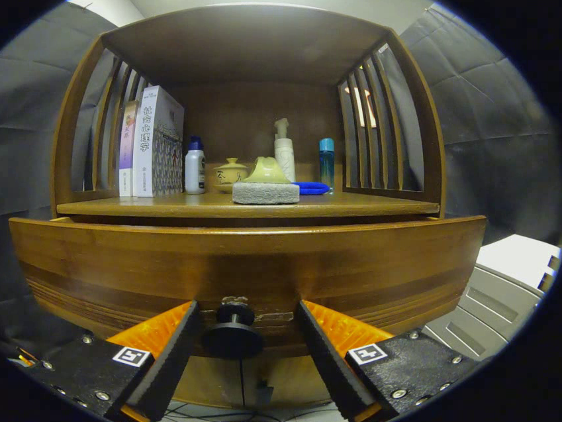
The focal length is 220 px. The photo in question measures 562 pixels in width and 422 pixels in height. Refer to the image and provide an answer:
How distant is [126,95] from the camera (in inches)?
11.82

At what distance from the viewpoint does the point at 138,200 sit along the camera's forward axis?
249 millimetres

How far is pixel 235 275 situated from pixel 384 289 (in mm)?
121

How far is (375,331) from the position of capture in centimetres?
9.1

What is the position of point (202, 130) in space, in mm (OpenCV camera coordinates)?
(-198, -242, 502)

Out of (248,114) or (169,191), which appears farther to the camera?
(248,114)

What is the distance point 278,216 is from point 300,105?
47.0 cm

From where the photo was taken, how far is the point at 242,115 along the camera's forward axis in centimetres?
51.2

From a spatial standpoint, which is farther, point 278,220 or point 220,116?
point 220,116

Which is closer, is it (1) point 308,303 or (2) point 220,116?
(1) point 308,303

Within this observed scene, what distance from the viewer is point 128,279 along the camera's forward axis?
0.126 m

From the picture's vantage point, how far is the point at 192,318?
115 millimetres

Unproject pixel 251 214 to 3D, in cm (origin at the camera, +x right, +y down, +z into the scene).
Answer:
(-2.8, 0.4, 20.3)

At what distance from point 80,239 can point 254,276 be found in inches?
5.65

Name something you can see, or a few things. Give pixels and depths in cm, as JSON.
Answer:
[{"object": "small lidded pot", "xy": [231, 173], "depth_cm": 40.8}, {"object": "grey sponge block", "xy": [265, 193], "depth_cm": 21.2}, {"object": "blue bottle", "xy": [326, 159], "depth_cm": 46.5}, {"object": "white bottle", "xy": [194, 166], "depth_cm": 38.6}, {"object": "pump bottle", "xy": [284, 150], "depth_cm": 45.8}, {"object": "countertop", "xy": [361, 205], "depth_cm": 22.8}]

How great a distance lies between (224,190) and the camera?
414 millimetres

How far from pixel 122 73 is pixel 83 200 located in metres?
0.316

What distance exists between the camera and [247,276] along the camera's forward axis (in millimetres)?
138
